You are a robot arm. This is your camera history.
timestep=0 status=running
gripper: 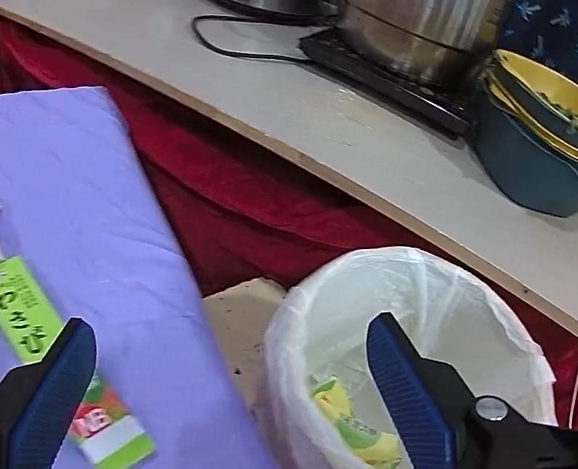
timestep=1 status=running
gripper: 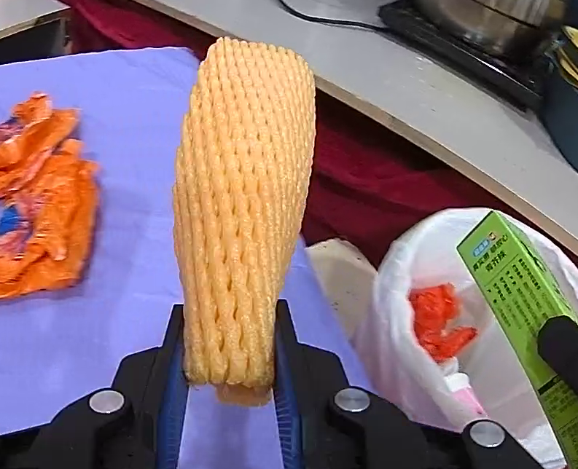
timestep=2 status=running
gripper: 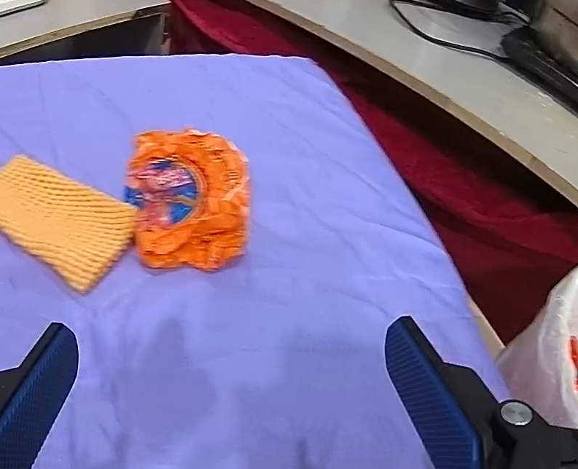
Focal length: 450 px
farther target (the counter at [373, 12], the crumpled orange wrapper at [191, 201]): counter
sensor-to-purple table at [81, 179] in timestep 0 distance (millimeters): 402
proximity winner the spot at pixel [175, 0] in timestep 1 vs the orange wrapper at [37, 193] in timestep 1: orange wrapper at [37, 193] in timestep 1
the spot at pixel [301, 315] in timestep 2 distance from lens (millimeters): 289
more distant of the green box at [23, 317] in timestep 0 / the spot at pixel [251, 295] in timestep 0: spot at pixel [251, 295] in timestep 0
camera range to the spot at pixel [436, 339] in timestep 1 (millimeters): 440
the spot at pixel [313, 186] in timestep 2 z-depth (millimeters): 373
